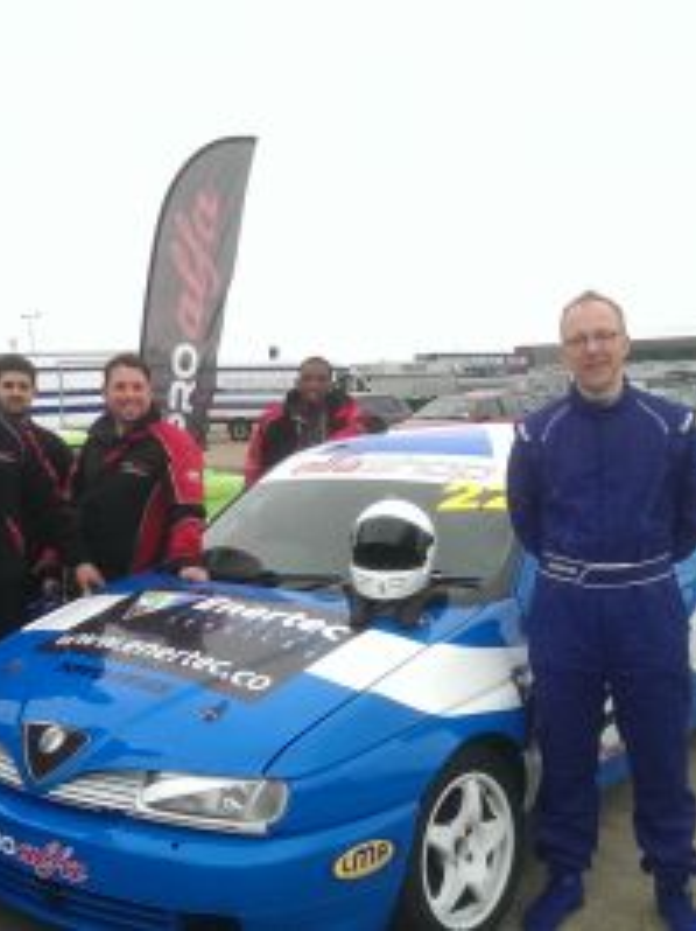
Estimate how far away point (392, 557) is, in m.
3.518
